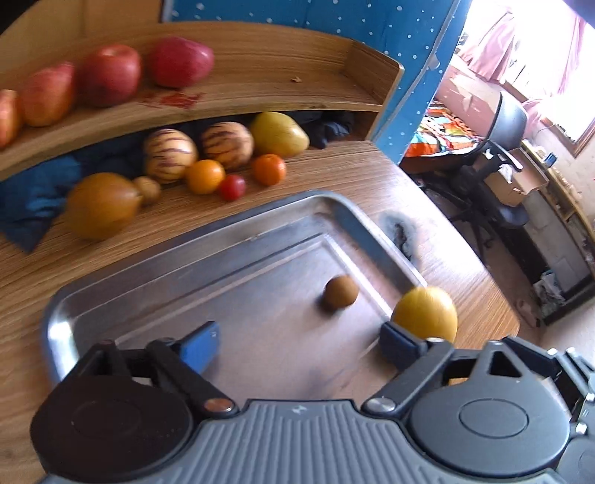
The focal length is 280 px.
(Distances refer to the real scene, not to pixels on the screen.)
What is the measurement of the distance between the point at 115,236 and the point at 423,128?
1.65 meters

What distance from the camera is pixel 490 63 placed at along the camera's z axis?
4.377 feet

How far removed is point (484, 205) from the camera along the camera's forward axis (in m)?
1.20

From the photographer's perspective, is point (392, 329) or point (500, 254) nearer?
point (392, 329)

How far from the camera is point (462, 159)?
4.586ft

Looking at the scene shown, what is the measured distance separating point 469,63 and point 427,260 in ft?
7.78

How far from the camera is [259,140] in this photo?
0.27 m

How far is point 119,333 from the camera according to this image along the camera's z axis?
0.16 meters

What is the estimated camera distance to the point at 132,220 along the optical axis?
0.20 metres

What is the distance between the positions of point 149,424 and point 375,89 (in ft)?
1.44

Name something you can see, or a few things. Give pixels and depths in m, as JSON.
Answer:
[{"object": "small red tomato", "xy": [232, 187], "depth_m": 0.247}, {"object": "brownish-orange fruit", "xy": [100, 204], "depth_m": 0.169}, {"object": "wooden shelf", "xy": [260, 85], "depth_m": 0.277}, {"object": "small brown round fruit", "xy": [340, 292], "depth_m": 0.209}, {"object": "yellow mango", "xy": [279, 134], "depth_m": 0.270}, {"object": "steel tray", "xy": [193, 257], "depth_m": 0.208}]

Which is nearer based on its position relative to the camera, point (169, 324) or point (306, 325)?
point (169, 324)

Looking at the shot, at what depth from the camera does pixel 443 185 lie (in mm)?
1759

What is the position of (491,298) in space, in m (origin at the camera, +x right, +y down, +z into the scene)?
(0.243, 0.052, 0.284)

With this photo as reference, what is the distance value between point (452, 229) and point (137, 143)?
0.39 metres

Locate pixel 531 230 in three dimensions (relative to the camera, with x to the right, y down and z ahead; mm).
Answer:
(1839, -213, 1593)

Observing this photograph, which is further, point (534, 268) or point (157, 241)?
point (534, 268)

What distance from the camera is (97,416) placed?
0.04 metres
